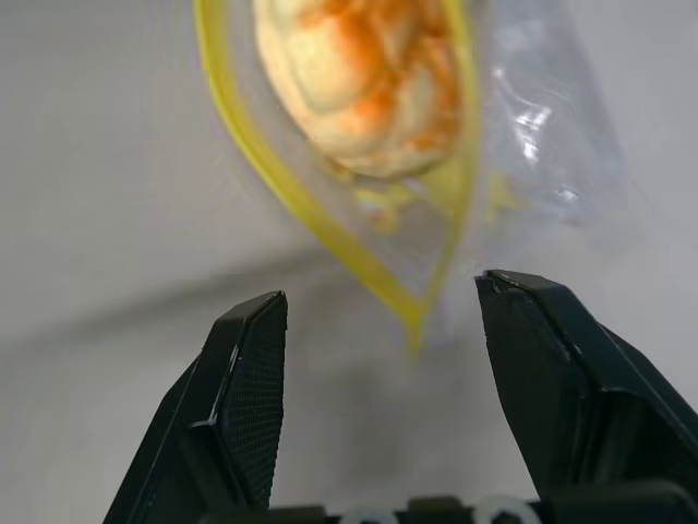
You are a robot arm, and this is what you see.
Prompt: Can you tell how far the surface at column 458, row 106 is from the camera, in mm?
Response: Roughly 156 mm from the viewpoint.

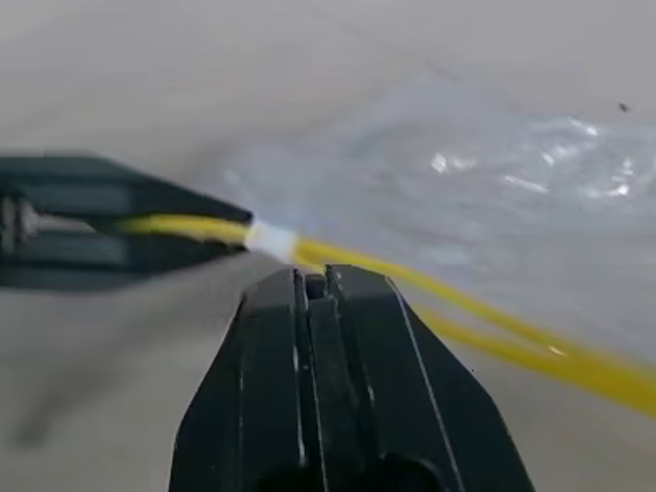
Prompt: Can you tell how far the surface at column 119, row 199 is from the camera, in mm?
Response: Roughly 168 mm from the viewpoint.

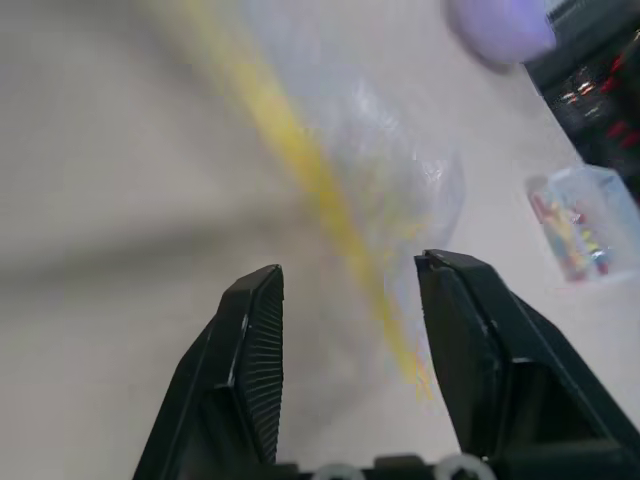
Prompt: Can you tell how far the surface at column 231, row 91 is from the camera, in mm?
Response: Roughly 189 mm from the viewpoint.

